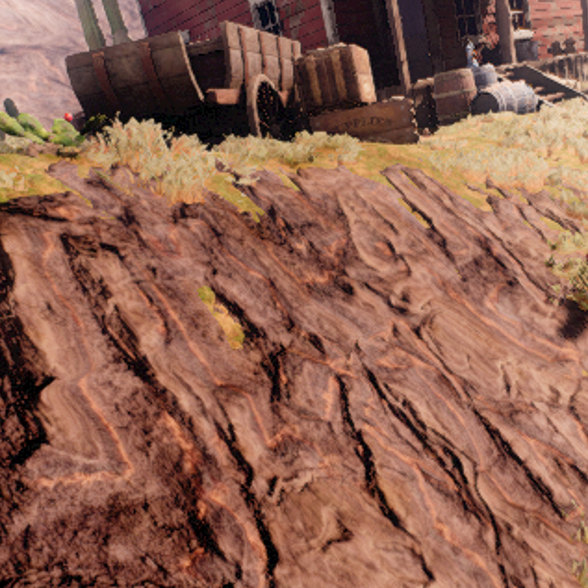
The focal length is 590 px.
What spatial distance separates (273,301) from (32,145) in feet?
4.62

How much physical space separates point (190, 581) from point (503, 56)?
39.9ft

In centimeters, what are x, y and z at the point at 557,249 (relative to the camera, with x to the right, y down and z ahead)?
(208, -35, 440)

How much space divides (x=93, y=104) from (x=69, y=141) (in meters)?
2.95

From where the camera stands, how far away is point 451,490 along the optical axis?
92.6 inches

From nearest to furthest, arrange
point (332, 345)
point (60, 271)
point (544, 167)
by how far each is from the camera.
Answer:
point (60, 271)
point (332, 345)
point (544, 167)

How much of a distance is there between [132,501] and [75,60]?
5.06 m

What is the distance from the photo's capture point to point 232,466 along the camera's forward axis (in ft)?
6.90

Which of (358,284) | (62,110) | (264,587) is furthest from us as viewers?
(62,110)

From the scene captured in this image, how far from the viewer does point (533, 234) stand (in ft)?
14.8

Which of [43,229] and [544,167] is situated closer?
[43,229]

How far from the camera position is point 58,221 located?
257 centimetres

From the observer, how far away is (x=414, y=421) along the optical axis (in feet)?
8.50

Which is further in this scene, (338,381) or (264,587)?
(338,381)

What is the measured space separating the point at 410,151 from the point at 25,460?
14.2 ft

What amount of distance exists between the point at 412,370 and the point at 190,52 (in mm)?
4513

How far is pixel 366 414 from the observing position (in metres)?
2.54

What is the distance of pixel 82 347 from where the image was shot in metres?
2.17

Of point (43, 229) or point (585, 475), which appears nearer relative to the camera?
point (43, 229)

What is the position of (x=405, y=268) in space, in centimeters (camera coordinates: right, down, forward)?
(70, -16, 360)

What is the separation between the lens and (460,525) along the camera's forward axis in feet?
7.37

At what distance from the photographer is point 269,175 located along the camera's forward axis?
4099 millimetres

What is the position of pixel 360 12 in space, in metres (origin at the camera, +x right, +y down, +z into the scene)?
(1.37, -5.52, 11.57)
